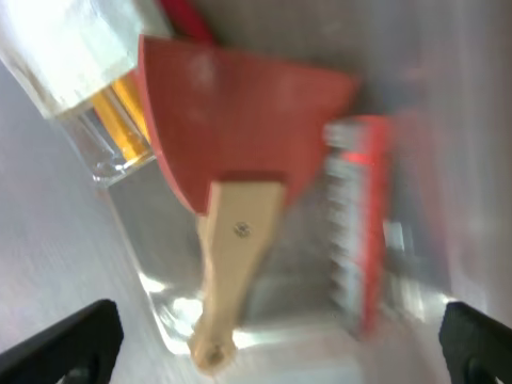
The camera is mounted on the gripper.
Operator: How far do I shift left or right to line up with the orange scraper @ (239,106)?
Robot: 0.017 metres left
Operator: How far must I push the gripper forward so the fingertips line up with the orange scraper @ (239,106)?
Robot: 0.083 metres
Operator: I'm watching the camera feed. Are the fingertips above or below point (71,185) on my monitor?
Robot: below
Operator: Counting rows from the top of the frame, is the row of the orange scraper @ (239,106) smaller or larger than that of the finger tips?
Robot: smaller
